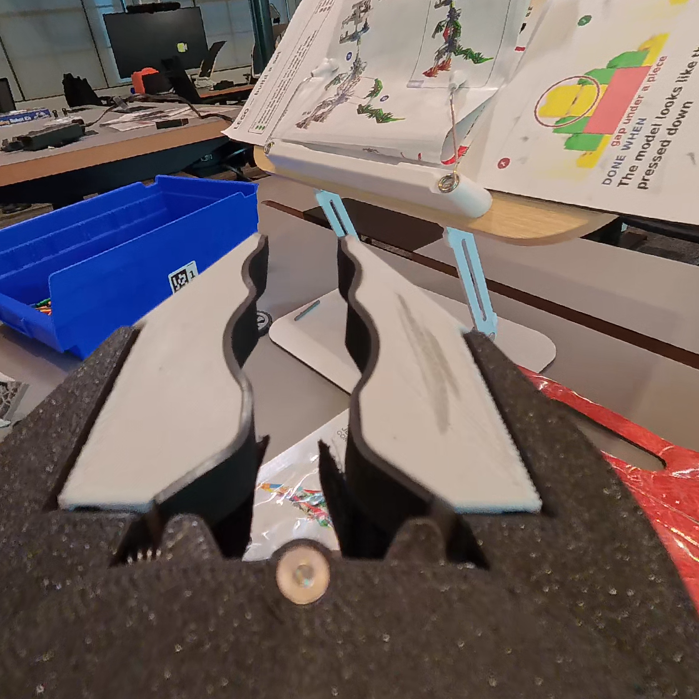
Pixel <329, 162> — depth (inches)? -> 11.6 inches from the camera.
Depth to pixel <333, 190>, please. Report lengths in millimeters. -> Approximately 330 millimeters.
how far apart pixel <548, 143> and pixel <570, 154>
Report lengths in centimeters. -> The distance is about 1.4 centimeters.
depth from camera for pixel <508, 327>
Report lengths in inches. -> About 16.6 inches from the camera.
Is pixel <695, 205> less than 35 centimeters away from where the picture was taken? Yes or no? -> Yes.
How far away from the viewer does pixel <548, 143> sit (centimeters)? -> The depth is 22.4 centimeters.
